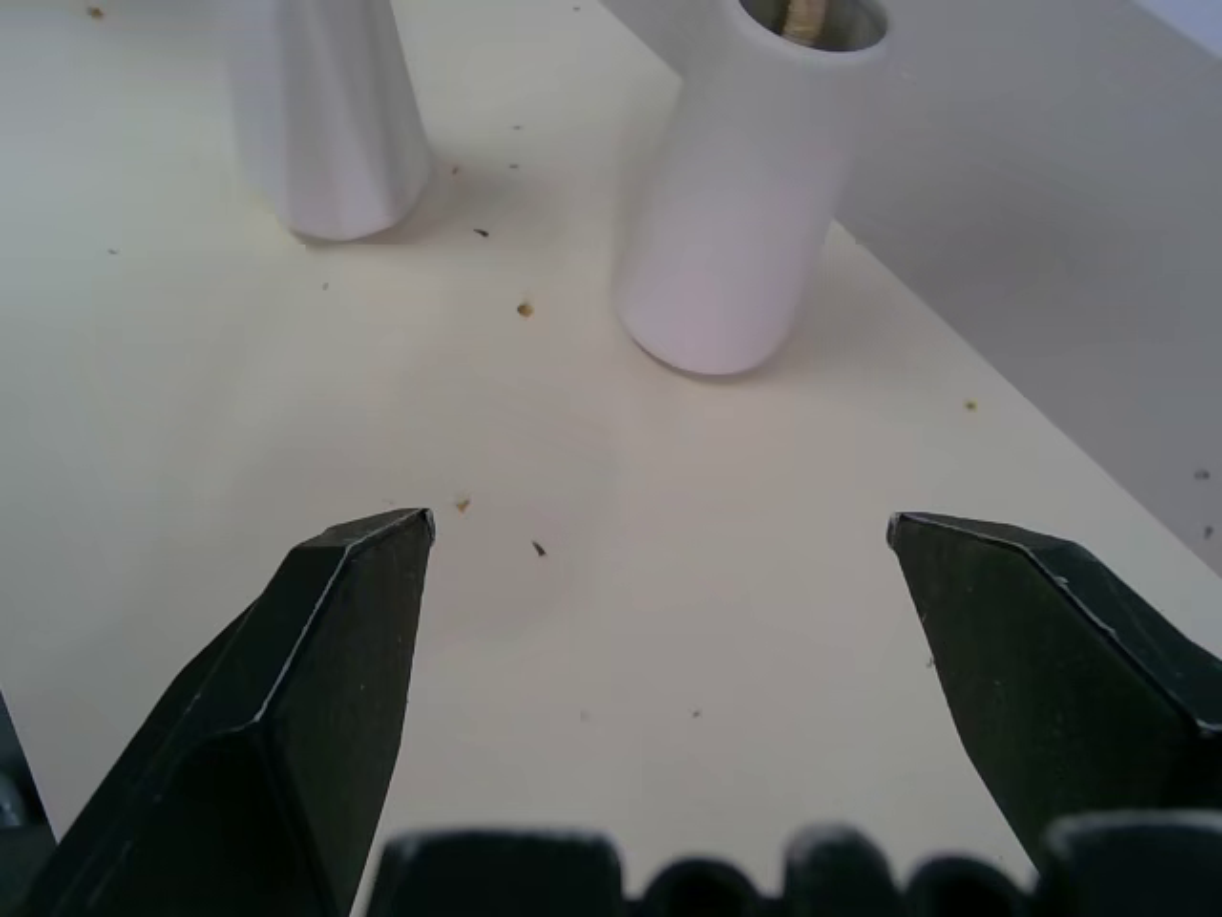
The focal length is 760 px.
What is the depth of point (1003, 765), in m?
0.078
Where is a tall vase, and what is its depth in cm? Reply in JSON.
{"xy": [749, 176], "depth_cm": 24.1}
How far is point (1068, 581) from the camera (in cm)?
7.2
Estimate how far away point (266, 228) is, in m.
0.327
